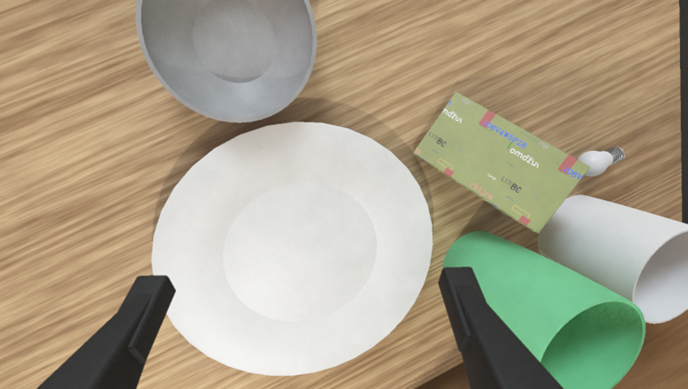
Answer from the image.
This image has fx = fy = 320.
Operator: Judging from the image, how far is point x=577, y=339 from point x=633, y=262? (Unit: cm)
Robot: 8.6
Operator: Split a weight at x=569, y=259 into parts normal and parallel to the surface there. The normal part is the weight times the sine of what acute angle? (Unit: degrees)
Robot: 1
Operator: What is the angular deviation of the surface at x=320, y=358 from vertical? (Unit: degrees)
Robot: 76
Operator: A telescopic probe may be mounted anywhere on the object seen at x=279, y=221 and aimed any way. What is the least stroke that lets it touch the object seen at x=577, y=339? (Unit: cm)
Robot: 2.6
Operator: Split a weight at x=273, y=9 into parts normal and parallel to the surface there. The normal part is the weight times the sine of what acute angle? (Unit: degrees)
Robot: 56
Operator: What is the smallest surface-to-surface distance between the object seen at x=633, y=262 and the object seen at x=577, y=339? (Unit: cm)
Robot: 2.2
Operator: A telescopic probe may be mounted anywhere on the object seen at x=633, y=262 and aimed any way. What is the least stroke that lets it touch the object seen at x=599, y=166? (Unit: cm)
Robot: 2.7
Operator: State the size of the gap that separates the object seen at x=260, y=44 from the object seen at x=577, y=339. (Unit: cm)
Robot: 23.0
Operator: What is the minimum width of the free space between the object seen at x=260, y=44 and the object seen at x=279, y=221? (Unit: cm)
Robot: 1.2
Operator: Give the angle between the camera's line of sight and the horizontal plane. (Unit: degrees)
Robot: 69
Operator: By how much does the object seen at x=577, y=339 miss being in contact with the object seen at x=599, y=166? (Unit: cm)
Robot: 11.4
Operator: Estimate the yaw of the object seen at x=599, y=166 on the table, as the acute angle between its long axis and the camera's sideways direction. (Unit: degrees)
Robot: 16
